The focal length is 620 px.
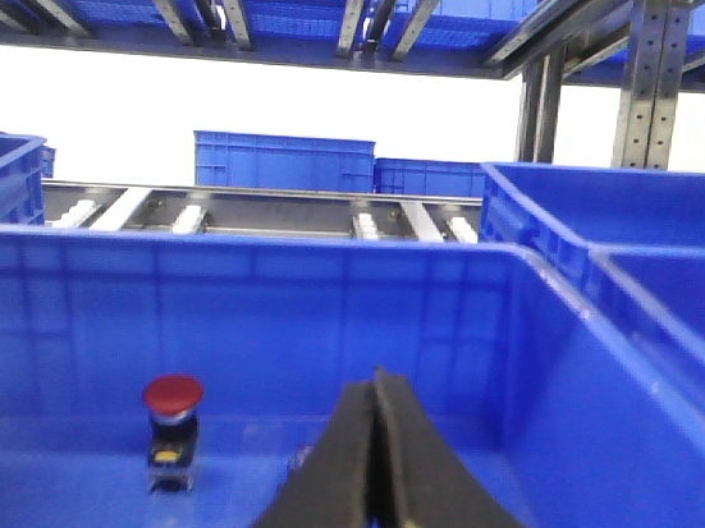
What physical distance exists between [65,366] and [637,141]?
1.05m

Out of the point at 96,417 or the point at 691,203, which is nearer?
the point at 96,417

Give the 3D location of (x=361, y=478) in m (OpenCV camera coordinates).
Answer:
(0.001, 0.028, 0.082)

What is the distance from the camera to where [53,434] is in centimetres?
47.5

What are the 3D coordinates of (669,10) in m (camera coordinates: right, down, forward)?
(0.571, -0.456, 1.114)

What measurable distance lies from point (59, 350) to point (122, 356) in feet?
0.14

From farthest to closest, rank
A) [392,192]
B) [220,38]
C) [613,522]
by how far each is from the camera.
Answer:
[220,38] → [392,192] → [613,522]

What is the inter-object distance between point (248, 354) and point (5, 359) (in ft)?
0.57

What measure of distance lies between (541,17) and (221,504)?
1230mm

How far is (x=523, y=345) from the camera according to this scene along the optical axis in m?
0.44

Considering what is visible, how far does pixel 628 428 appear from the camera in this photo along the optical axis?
0.31 metres

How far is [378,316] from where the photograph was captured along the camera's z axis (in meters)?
0.47

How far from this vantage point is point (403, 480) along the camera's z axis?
0.08 m

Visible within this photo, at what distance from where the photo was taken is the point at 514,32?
144.1 centimetres

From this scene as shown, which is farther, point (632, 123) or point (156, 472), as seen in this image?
point (632, 123)

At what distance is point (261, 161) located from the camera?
50.72 inches

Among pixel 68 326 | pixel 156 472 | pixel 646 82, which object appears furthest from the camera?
pixel 646 82

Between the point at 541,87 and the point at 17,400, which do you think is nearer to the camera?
the point at 17,400

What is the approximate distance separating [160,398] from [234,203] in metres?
0.66

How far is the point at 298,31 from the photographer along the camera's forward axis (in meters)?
1.61

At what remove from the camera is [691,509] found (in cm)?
26.0

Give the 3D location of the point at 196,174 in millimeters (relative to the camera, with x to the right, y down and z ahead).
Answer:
(-318, -183, 1289)

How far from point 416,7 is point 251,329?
1025mm
